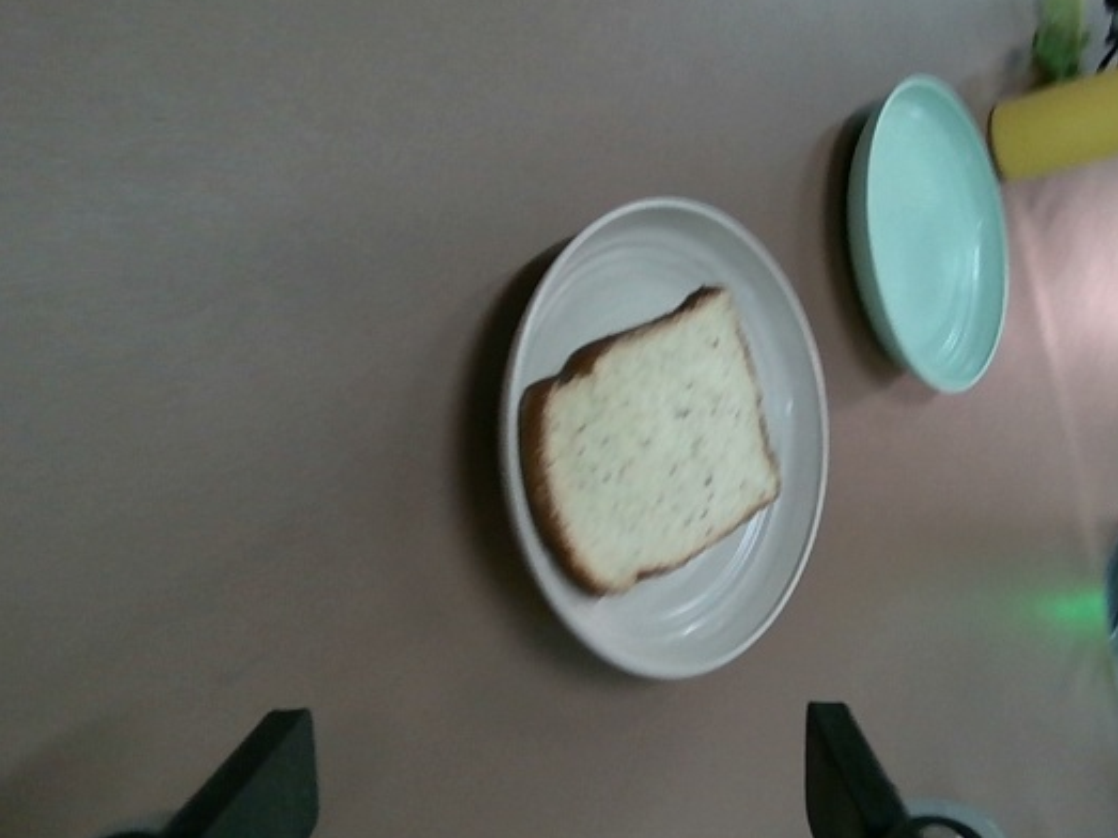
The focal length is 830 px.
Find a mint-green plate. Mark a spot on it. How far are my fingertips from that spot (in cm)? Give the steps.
Where the fingertips would meet: pixel (566, 722), depth: about 16.4 cm
Mint-green plate: pixel (926, 216), depth: about 57.1 cm
Ahead = object depth - fingertip depth = 57.1 - 16.4 = 40.7 cm
Right of the fingertips: about 22.4 cm
Down from the fingertips: about -19.5 cm
Distance = sqrt(ahead^2 + right^2 + down^2) = sqrt(40.7^2 + 22.4^2 + (-19.5)^2) = 50.4 cm
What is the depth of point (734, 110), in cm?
43.2
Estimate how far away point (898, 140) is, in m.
0.540
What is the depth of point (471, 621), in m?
0.303
